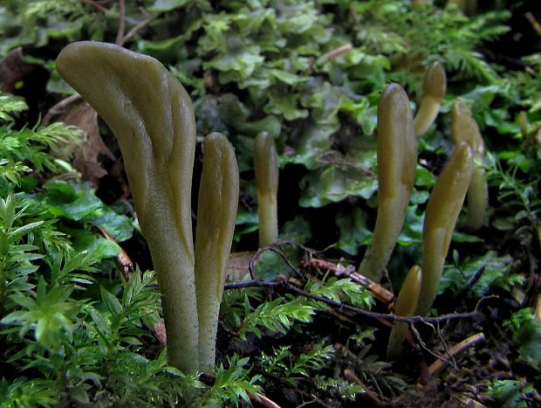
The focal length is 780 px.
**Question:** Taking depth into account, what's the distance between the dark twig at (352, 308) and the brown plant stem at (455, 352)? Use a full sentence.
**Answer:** The direct distance between the dark twig at (352, 308) and the brown plant stem at (455, 352) works out to 2.1 cm.

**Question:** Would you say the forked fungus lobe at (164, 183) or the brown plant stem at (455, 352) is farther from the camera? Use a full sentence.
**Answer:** Of the two, the forked fungus lobe at (164, 183) and the brown plant stem at (455, 352), the farther is the brown plant stem.

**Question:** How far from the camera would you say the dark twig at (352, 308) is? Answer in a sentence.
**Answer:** The camera's distance to the dark twig at (352, 308) comes out to 11.7 cm.

